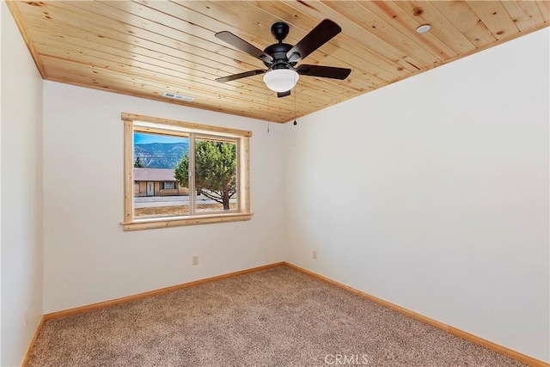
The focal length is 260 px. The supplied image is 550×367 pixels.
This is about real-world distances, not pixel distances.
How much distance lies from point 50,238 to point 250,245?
2.38 meters

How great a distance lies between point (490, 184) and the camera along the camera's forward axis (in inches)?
82.0

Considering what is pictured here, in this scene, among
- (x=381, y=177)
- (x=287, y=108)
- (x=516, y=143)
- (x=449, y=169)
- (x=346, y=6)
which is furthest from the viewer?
(x=287, y=108)

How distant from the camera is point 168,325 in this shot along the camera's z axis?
8.11 ft

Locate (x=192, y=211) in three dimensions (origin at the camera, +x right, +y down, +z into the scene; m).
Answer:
(-1.15, 0.39, 3.62)

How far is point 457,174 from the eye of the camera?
2273mm

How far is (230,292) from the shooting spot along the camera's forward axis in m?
3.22

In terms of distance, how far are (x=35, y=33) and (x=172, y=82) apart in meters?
1.07

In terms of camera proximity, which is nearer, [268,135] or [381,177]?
[381,177]

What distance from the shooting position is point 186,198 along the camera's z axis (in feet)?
11.8

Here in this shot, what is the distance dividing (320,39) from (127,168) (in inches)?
102

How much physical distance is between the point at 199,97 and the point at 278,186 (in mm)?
1871

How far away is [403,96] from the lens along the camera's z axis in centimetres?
268

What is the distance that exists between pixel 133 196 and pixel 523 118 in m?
3.85

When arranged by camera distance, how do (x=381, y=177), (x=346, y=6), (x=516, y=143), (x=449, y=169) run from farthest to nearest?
(x=381, y=177) > (x=449, y=169) > (x=516, y=143) > (x=346, y=6)

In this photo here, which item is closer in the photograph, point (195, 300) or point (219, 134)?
point (195, 300)

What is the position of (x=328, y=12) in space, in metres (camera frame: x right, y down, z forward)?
(0.34, -1.08, 1.64)

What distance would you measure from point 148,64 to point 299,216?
2795 mm

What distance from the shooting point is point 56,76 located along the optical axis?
100.0 inches

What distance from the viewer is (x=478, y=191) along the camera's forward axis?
2.15m

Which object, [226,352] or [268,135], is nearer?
[226,352]

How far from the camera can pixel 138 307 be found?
111 inches

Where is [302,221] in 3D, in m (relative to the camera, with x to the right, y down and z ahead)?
(0.42, 0.59, 3.99)
